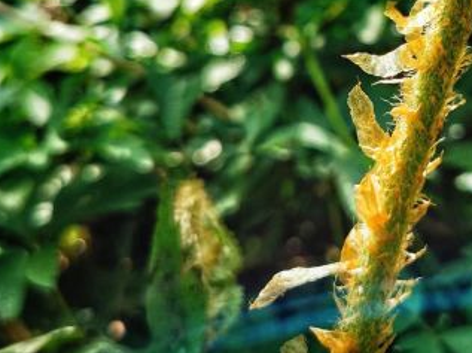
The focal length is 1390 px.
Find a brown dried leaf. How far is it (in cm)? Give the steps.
Location: (292, 282)
Opposite edges: (249, 307), (337, 262)
Size in pixels = √((337 − 249)² + (307 − 262)²) = 99 px
True size ≈ 1.8 cm
Depth = focal length × true size ÷ size in pixels = 1390 × 1.8 ÷ 99 = 25.3 cm
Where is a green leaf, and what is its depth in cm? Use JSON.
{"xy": [174, 315], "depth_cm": 31.4}
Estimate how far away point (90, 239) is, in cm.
41.4
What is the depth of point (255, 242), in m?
0.406
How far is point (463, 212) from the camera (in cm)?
39.4
